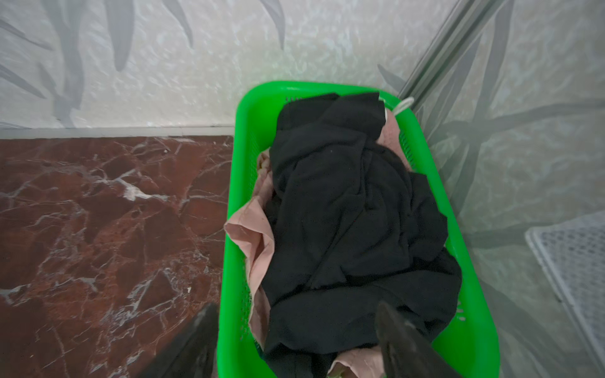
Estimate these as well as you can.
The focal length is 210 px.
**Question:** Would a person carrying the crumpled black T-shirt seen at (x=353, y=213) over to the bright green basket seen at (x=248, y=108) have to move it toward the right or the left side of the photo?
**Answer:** Left

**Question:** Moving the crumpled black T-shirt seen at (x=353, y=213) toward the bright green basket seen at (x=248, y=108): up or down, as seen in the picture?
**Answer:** Up

